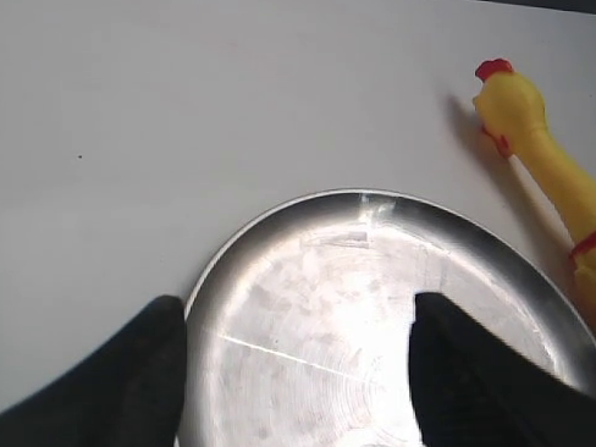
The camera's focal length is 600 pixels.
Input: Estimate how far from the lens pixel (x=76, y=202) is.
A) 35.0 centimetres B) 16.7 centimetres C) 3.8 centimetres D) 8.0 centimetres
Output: A
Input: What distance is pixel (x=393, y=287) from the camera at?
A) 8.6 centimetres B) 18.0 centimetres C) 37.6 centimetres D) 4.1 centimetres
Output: C
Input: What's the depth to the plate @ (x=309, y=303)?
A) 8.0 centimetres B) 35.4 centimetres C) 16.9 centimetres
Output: B
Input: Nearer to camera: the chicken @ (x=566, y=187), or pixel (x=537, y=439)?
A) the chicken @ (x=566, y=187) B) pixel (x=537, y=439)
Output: B
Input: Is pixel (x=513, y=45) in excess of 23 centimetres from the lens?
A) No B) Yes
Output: B
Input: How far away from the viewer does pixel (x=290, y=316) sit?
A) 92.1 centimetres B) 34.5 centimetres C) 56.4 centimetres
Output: B
